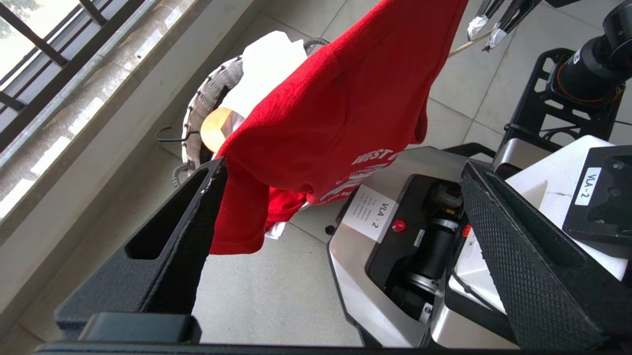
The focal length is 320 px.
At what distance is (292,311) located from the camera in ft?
2.961

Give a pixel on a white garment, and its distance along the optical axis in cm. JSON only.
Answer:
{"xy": [266, 69], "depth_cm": 69.4}

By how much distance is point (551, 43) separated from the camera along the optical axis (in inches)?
45.36

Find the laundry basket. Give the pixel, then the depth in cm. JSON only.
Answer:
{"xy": [202, 104], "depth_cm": 71.3}

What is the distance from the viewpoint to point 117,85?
0.770 meters

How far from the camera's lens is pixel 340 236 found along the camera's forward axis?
0.713 meters

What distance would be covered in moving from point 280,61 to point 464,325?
599 mm

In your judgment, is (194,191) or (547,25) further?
(547,25)

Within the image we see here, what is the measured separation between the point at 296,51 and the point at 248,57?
4.22 inches

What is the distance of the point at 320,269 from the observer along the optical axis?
0.932 m

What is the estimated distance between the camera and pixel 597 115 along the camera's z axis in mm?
552

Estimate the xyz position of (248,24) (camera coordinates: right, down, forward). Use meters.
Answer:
(-0.237, -0.561, 1.145)

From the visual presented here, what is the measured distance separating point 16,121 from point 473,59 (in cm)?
132.2

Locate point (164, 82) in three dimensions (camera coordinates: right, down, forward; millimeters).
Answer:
(-431, -283, 919)

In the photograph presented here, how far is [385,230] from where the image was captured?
71.9 cm

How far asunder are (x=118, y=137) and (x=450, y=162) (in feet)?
2.835

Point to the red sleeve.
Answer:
(237,222)

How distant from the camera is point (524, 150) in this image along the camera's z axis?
1.769 ft

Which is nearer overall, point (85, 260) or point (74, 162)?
point (74, 162)
